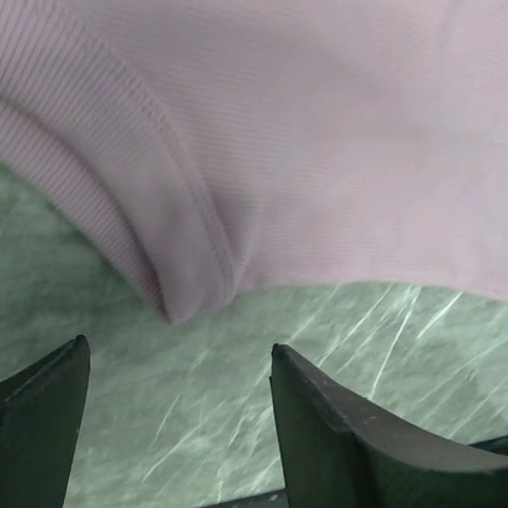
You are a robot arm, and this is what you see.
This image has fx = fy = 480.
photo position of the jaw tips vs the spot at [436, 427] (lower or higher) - higher
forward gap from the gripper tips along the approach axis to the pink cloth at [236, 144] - 5 cm
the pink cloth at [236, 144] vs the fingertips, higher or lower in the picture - higher
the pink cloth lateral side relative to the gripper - right
